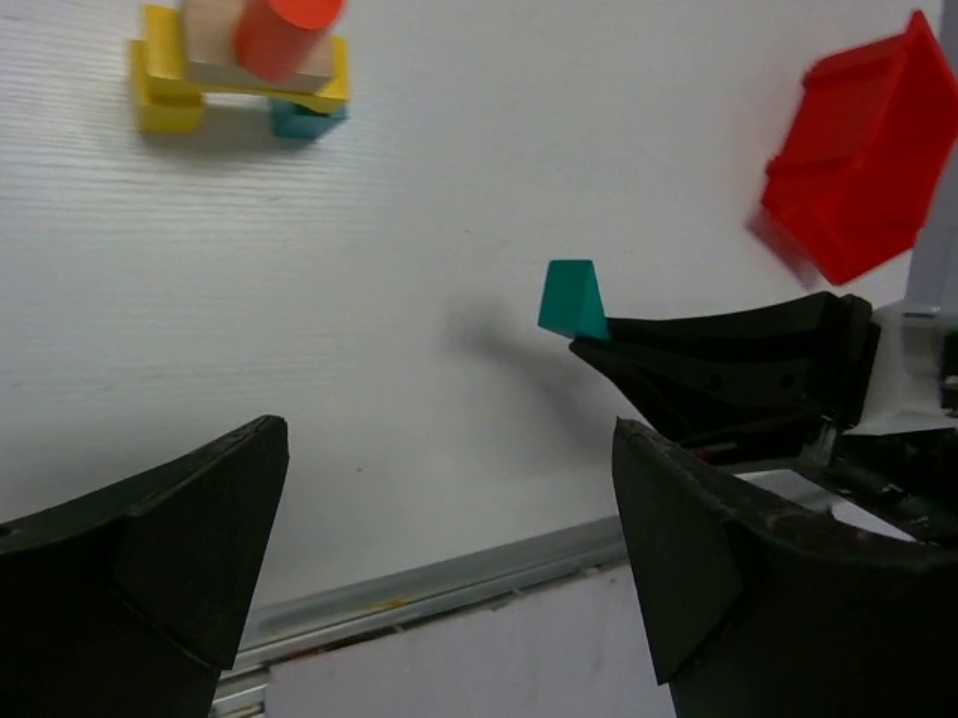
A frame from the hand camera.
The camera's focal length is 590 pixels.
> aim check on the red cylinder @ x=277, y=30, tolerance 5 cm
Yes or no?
no
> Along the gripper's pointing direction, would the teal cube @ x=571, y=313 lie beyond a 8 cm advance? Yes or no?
yes
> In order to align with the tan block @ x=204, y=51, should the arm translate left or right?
left
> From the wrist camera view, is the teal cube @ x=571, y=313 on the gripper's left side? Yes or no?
no
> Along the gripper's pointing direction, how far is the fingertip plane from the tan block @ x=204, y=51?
12.1 cm
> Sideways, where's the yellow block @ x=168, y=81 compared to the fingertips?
left by 10.6 cm
